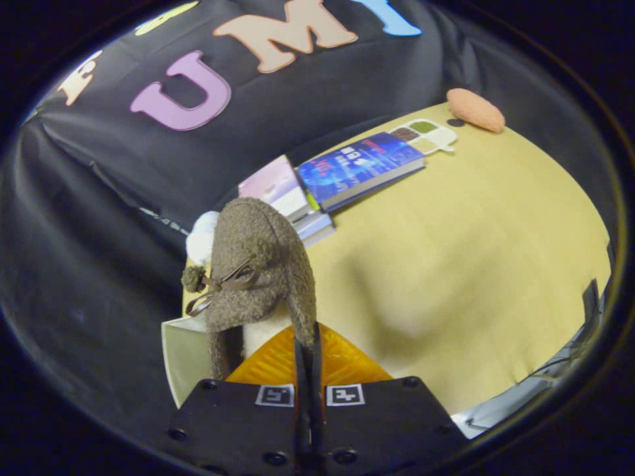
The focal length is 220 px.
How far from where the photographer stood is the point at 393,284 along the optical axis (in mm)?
362

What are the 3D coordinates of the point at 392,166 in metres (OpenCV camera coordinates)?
(0.169, -0.185, 0.446)

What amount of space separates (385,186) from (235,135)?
1.864ft

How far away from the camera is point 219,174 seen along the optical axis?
77.2 centimetres

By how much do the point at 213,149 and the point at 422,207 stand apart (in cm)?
72.9

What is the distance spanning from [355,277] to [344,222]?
0.152 meters

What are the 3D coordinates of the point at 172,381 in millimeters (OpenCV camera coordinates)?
(-273, 307, 246)

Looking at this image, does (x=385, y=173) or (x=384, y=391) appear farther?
(x=385, y=173)

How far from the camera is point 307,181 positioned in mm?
501

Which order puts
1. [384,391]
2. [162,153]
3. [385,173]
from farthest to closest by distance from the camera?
[162,153] → [385,173] → [384,391]

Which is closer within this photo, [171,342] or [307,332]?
[307,332]

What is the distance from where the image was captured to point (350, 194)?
0.462m

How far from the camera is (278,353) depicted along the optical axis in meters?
0.103

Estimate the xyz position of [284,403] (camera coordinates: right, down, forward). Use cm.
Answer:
(-1.2, 7.0, 5.6)

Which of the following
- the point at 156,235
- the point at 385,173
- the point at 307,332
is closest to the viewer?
the point at 307,332

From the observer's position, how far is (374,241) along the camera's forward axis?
1.401 ft

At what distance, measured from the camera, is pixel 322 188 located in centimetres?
46.7

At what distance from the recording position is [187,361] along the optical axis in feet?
1.016

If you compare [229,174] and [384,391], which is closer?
[384,391]

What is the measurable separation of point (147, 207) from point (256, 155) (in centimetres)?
53.7

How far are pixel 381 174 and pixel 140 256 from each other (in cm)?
86.2

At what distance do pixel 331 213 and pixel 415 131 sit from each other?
0.409 m

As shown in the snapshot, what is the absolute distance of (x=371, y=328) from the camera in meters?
0.335
